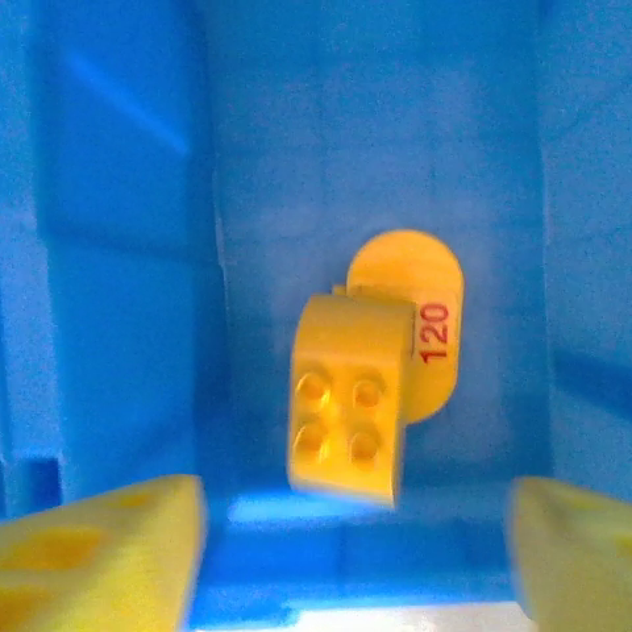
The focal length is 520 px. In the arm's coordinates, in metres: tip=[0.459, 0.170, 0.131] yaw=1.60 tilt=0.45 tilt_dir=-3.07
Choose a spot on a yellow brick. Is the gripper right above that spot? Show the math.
Yellow brick: at (345, 395)
Spot straight below the gripper: (359, 436)
Gap right in the picture ≈ -0.004 m
Gap up in the picture ≈ 0.011 m
Picture right, in the arm's axes = (cos(yaw), sin(yaw)) = (cos(1.60), sin(1.60)) = (-0.029, 1.000)
Picture up, in the arm's axes = (-sin(yaw), cos(yaw)) = (-1.000, -0.029)
Move = gap right * picture right + gap up * picture up = -0.004 * (-0.029, 1.000) + 0.011 * (-1.000, -0.029) = (-0.011, -0.004) m
Target = tip + move = (0.459, 0.170) + (-0.011, -0.004) = (0.448, 0.166) m
Length of the move = sqrt((-0.011)^2 + (-0.004)^2) = 0.012 m
Lined up (within 0.02 m)? 0.012 < 0.02, so yes
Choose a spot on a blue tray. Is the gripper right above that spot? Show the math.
Blue tray: at (616, 265)
Spot straight below the gripper: (359, 436)
Gap right in the picture ≈ 0.072 m
Gap up in the picture ≈ 0.047 m
Picture right, in the arm's axes = (cos(yaw), sin(yaw)) = (cos(1.60), sin(1.60)) = (-0.029, 1.000)
Picture up, in the arm's axes = (-sin(yaw), cos(yaw)) = (-1.000, -0.029)
Move = gap right * picture right + gap up * picture up = 0.072 * (-0.029, 1.000) + 0.047 * (-1.000, -0.029) = (-0.049, 0.071) m
Target = tip + move = (0.459, 0.170) + (-0.049, 0.071) = (0.410, 0.241) m
Length of the move = sqrt((-0.049)^2 + 0.071^2) = 0.086 m
Lined up (within 0.02 m)? 0.086 >= 0.02, so no
